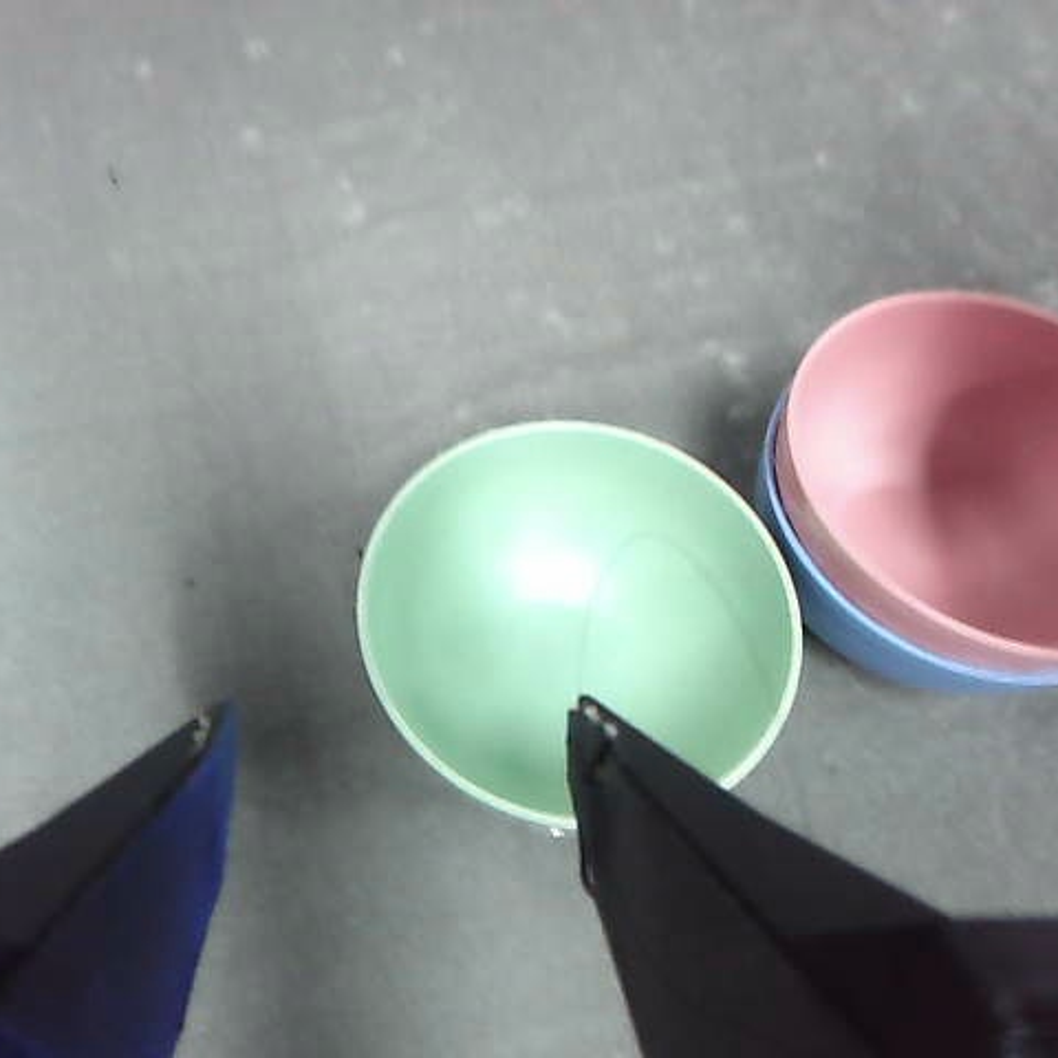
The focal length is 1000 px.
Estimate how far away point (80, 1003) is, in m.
0.055
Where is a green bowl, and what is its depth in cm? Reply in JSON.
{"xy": [576, 616], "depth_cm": 41.1}
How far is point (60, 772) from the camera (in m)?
0.391
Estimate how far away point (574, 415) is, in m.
0.467
